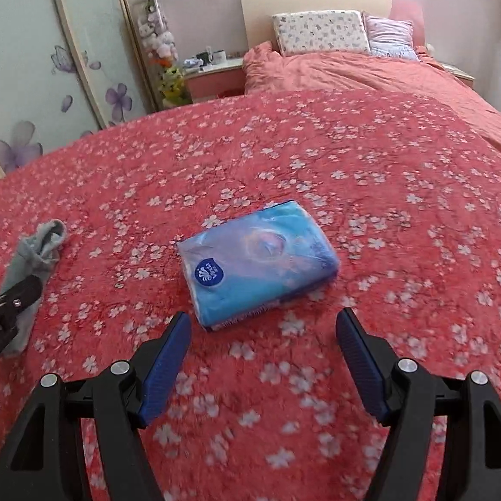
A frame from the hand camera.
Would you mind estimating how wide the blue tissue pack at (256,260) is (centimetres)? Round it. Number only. 7
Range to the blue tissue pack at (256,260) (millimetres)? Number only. 128
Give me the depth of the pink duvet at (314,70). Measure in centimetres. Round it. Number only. 116
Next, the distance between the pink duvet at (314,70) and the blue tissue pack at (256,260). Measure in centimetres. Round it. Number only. 141
